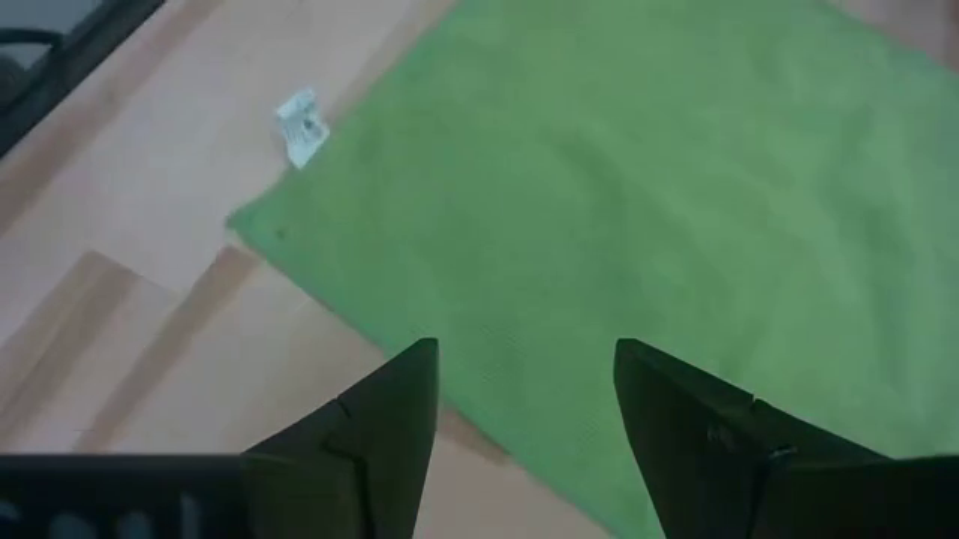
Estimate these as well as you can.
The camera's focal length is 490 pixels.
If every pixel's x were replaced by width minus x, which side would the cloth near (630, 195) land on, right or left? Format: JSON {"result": "left"}
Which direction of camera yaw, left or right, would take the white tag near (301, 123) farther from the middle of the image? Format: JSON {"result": "right"}
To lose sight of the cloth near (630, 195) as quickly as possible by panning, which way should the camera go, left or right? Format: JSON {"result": "left"}
